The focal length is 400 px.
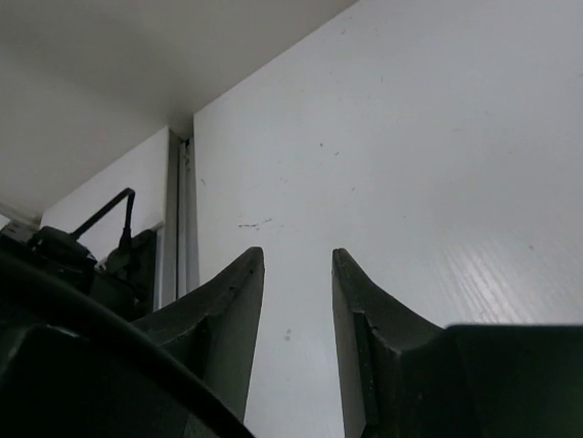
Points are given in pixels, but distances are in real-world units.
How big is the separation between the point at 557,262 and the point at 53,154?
2.100 ft

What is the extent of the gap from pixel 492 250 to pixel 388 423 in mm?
226

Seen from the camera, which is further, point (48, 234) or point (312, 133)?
point (312, 133)

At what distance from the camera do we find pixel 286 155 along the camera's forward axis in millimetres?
423

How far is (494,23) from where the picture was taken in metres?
0.36

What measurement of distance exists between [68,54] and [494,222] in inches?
20.55

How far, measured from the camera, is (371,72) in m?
0.42

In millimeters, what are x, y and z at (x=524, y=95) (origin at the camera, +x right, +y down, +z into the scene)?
(183, -97, 301)

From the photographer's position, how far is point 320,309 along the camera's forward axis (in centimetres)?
30.3

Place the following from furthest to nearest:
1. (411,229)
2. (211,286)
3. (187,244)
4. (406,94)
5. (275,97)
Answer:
(275,97) → (187,244) → (406,94) → (411,229) → (211,286)

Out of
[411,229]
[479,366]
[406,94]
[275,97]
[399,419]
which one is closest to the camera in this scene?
[479,366]

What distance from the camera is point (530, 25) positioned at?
1.097ft

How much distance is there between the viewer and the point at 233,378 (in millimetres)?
111

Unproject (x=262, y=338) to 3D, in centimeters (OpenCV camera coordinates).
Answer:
(-2.3, 9.3, 31.9)

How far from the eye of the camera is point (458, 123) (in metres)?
0.32

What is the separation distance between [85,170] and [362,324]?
0.65 metres

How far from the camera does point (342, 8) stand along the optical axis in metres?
0.52

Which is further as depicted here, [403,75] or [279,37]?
[279,37]

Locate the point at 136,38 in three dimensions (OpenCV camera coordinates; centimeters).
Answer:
(-19.4, -22.6, 50.1)

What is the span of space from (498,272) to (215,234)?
0.27 metres

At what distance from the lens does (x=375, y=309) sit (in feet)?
0.28

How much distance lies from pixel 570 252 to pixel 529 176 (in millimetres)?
62

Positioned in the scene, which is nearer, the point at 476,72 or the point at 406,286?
the point at 406,286
